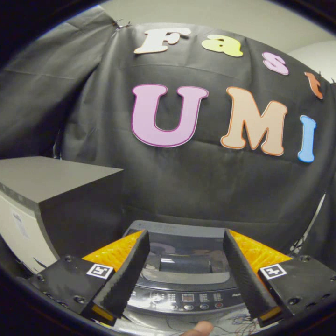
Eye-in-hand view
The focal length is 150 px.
1. Find the real distance, not the image one, between the point at <268, 68> and the point at <98, 136>. Answer in a sentence.
The distance is about 86.4 centimeters.
2. Say the depth of the point at <98, 136>. Answer in a sentence.
Its depth is about 57.4 centimeters.
3. How far from the camera would you say the point at <267, 158> is? Tell me briefly.
Approximately 51.6 centimeters.
4. Range to the point at <234, 70>? Tell me briefly.
Roughly 48.6 centimeters.
5. Need depth of the point at <195, 141> from the camera. Tell me briefly.
53.2 centimeters.
6. what is distance of the point at <204, 81> to the camera
Answer in a sentence.
I'd estimate 50.6 centimeters.
7. the depth at the point at <268, 68>? Tell me briefly.
Roughly 46.5 centimeters from the viewpoint.
